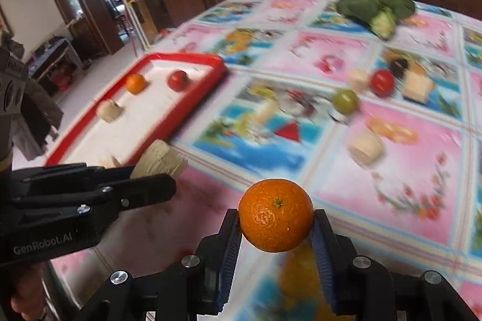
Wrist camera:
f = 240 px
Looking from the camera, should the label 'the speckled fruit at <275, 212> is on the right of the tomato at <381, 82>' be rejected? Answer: yes
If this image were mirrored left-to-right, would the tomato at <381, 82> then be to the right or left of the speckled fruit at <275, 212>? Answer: left
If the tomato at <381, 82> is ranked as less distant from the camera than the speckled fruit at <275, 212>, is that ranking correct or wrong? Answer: wrong
